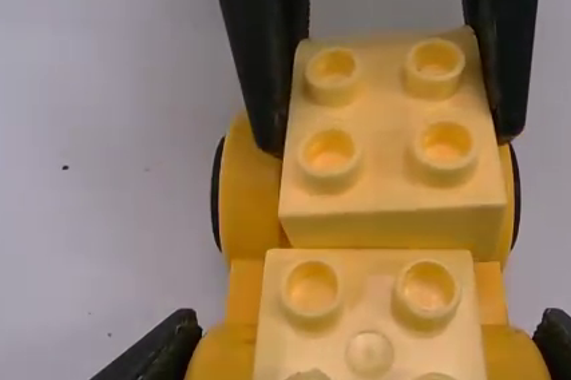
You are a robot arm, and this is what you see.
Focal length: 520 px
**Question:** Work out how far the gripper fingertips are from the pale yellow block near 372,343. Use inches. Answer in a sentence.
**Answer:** The separation between the fingertips and the pale yellow block near 372,343 measures 1.0 in.

